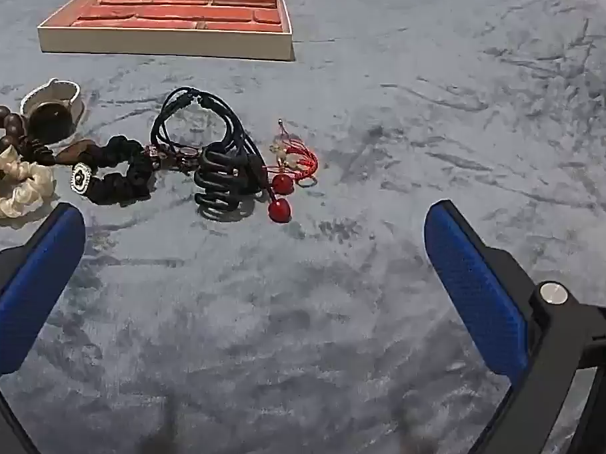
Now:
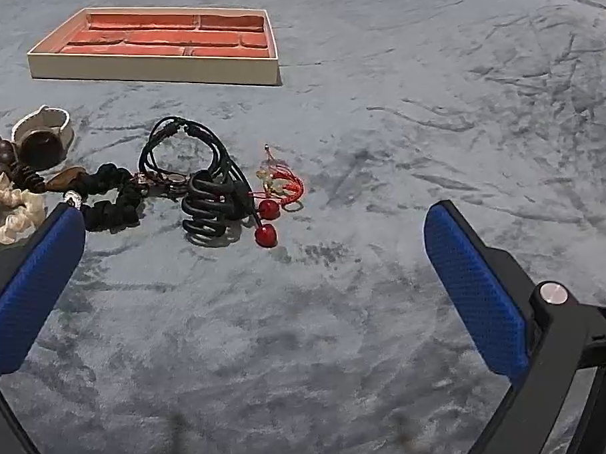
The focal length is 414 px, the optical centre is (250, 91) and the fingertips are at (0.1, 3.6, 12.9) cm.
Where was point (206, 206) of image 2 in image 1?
[219, 179]
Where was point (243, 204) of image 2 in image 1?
[257, 178]
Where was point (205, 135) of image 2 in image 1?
[218, 107]
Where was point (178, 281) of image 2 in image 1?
[188, 256]
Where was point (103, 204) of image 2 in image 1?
[112, 177]
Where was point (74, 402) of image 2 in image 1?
[79, 381]
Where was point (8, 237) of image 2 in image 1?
[14, 210]
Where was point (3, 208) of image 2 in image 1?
[10, 181]
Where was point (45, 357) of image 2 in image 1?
[49, 333]
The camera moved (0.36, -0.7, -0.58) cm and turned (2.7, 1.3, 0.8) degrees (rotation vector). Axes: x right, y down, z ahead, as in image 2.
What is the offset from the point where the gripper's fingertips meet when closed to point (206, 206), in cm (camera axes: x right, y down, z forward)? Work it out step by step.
In image 1: (219, 179)
Lens distortion: small
With the camera's turn undone = (219, 179) rotated by (-2.7, -1.3, -0.8) degrees = (211, 200)
Shift in y = 200 - 206 = -6 px, too small to triangulate
Estimated depth ≈ 27.1 cm
Right of the camera ≈ -3.0 cm
Down from the camera ≈ 7.8 cm
From the fingertips = (right, down, depth) - fingertips = (-3.0, 7.8, 27.1) - (0.1, 3.6, 12.9) = (-3.1, 4.2, 14.2) cm
Between the fingers? no
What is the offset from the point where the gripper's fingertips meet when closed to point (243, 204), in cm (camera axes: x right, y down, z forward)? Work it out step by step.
In image 1: (257, 178)
Lens distortion: small
With the camera's turn undone = (257, 178) rotated by (-2.7, -1.3, -0.8) degrees = (249, 199)
Shift in x = 249 - 243 = 6 px, too small to triangulate
Estimated depth ≈ 29.4 cm
Right of the camera ≈ -0.5 cm
Down from the camera ≈ 8.2 cm
From the fingertips = (right, down, depth) - fingertips = (-0.5, 8.2, 29.4) - (0.1, 3.6, 12.9) = (-0.6, 4.6, 16.5) cm
Between the fingers? no
